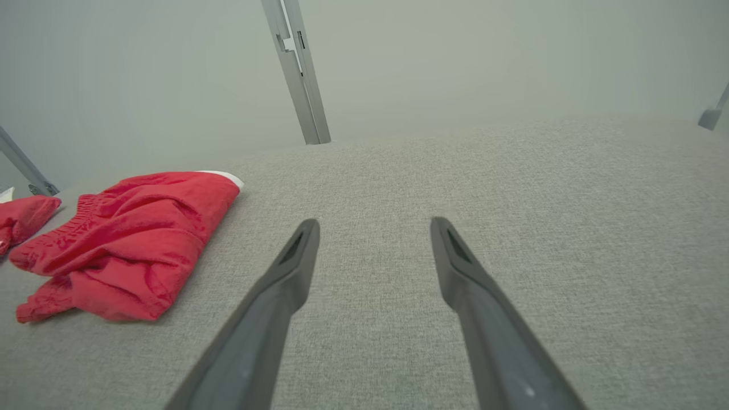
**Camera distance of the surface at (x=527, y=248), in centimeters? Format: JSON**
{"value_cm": 20.5}

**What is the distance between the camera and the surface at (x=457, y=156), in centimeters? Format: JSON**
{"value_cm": 32.4}

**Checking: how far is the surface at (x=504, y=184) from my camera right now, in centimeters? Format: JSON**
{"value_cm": 26.9}

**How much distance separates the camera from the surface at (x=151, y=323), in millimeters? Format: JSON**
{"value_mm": 204}

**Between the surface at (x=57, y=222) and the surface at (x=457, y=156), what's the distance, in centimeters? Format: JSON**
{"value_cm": 52.8}

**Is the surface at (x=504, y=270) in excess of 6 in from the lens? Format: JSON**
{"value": true}

